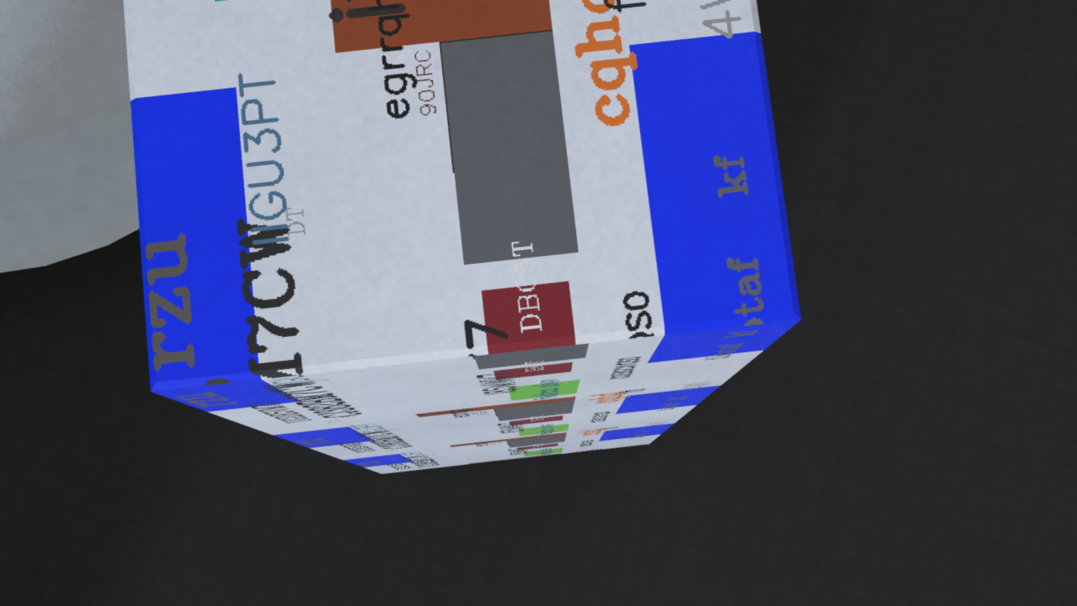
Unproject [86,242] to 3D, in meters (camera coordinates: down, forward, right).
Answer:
(-0.014, 0.346, -0.107)

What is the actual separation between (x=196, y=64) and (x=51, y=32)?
24.5cm

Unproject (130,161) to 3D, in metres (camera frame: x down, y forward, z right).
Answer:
(-0.035, 0.361, -0.101)

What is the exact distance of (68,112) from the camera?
37.3 centimetres

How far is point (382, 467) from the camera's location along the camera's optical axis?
0.335m

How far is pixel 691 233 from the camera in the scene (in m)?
0.150

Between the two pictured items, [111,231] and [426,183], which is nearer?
[426,183]

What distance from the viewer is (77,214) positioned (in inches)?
13.90

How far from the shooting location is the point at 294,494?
0.361 metres

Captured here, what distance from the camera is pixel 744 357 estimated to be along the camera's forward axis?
0.180m

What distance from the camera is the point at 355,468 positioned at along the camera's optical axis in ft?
1.189

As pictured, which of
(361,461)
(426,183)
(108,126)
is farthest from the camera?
(108,126)

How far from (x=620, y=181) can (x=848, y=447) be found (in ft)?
0.749

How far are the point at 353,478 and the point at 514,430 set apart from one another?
0.111m

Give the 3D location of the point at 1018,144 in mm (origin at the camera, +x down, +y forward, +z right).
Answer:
(-41, 375, 123)

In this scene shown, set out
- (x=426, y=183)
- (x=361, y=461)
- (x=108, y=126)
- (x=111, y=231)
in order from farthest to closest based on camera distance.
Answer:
(x=108, y=126), (x=111, y=231), (x=361, y=461), (x=426, y=183)

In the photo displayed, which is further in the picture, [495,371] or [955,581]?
[955,581]

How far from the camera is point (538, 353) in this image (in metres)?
0.153

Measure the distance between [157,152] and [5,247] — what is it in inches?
8.51

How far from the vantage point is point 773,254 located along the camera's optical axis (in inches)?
5.89

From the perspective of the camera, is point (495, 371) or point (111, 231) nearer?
point (495, 371)

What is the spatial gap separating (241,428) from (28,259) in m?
0.065

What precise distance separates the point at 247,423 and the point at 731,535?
19.2cm
